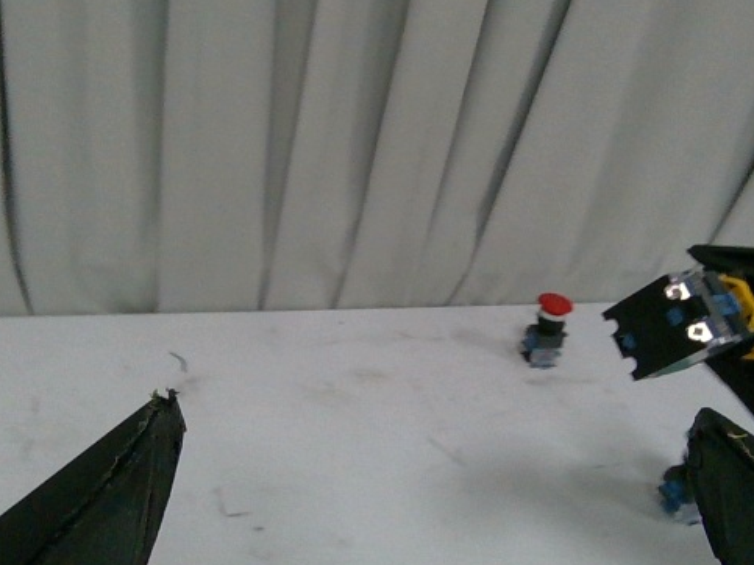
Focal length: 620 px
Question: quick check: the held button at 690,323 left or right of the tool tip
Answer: Right.

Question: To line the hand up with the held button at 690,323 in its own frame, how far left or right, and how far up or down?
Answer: Right 11.2 cm, down 6.5 cm.

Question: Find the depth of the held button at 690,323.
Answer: Roughly 23.5 cm.

